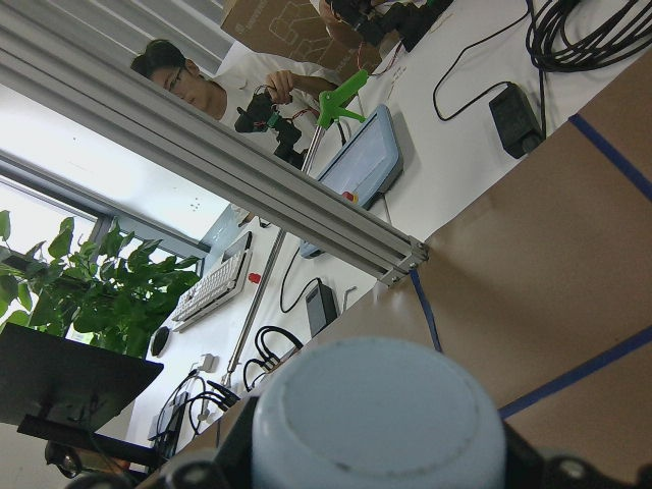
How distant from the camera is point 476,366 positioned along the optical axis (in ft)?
1.50

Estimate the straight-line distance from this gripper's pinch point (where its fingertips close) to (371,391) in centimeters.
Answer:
4.6

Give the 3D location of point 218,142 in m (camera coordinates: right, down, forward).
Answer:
(-0.104, -0.097, 0.449)

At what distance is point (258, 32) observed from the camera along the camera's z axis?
2.33m

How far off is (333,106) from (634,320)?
0.79 metres

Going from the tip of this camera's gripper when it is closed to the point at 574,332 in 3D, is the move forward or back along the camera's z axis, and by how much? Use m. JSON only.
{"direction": "forward", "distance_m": 0.233}

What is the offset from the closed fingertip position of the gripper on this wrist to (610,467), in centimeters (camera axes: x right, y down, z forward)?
(18.7, 9.9, 17.0)

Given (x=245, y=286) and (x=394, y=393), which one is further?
(x=245, y=286)

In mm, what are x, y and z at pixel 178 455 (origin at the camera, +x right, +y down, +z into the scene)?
(-293, 415, 929)

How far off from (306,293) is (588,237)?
599 millimetres

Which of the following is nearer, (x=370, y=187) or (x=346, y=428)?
(x=346, y=428)

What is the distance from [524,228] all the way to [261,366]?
559 mm

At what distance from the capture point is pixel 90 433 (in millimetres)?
1103

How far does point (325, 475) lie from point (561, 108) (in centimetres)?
63.5

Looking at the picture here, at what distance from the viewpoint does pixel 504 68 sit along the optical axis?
0.74m

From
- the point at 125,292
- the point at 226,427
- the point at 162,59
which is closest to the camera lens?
the point at 226,427

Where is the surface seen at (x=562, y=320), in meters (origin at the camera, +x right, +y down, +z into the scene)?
(0.202, 0.065, 0.407)

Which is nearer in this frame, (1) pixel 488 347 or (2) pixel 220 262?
(1) pixel 488 347

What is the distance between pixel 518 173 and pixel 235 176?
0.30 meters

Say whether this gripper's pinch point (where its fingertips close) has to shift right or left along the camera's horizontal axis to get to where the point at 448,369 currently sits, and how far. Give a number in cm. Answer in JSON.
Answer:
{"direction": "right", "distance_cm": 2.1}

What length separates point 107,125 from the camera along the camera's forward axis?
1.402 feet

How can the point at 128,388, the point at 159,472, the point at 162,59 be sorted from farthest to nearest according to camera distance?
the point at 162,59
the point at 128,388
the point at 159,472

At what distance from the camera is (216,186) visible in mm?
481

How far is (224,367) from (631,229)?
0.92 m

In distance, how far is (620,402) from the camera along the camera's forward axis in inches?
13.50

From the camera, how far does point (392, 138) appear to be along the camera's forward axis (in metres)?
0.87

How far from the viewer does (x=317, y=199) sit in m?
0.50
